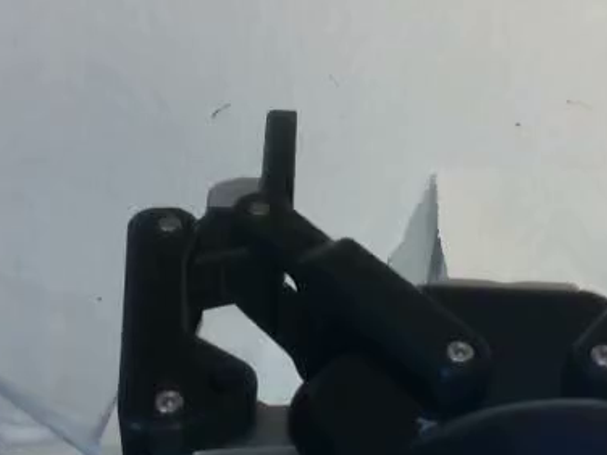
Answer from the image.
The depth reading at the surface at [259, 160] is 687 mm.
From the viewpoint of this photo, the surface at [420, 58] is 621 mm away.
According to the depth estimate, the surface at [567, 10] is 592 mm from the camera.
